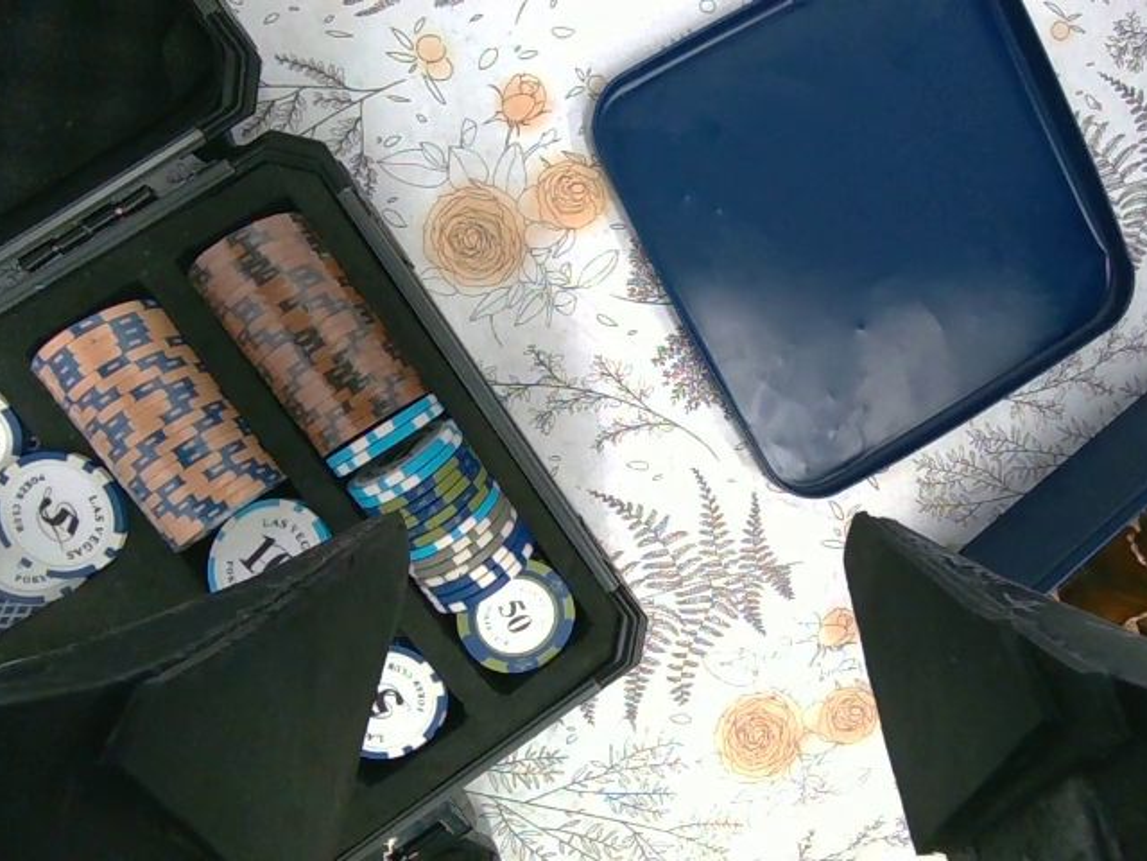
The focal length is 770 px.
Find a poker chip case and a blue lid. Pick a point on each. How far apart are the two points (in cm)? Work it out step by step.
Poker chip case: pixel (38, 232), depth ≈ 22.5 cm
Blue lid: pixel (841, 147), depth ≈ 31.7 cm
Gap in the image plane ≈ 26.7 cm
Depth gap = 31.7 − 22.5 = 9.2 cm
Straight-line distance = √(gap in the image plane² + depth gap²) = √(26.7² + 9.2²) = 28.2 cm
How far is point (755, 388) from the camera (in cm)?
31.9
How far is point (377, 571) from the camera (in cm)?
13.1
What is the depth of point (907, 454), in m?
0.327
